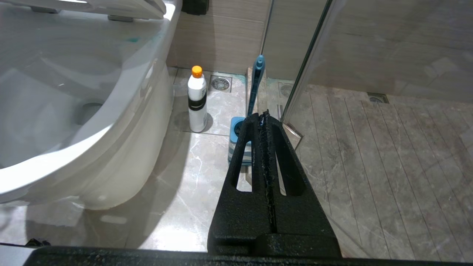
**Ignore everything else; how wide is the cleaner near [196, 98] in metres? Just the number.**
0.062

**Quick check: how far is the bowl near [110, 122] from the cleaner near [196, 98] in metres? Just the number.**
0.366

